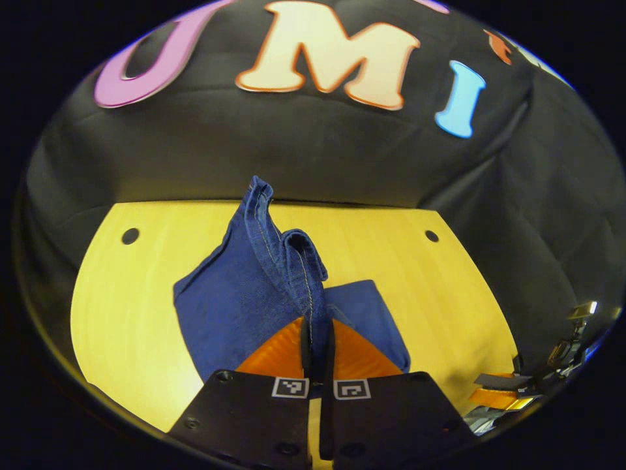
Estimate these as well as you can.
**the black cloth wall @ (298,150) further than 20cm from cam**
yes

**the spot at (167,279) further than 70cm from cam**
no

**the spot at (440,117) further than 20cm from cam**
yes

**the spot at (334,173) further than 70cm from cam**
no

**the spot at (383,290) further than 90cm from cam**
no

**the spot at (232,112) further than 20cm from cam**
yes

